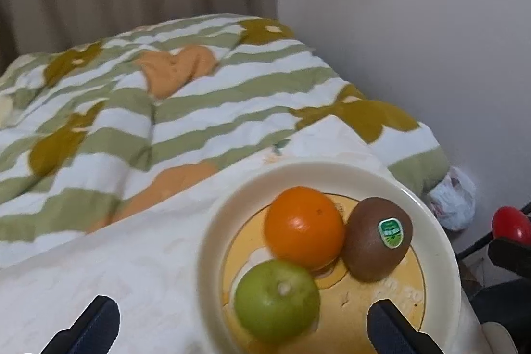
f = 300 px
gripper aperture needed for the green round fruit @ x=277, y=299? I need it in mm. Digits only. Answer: 49
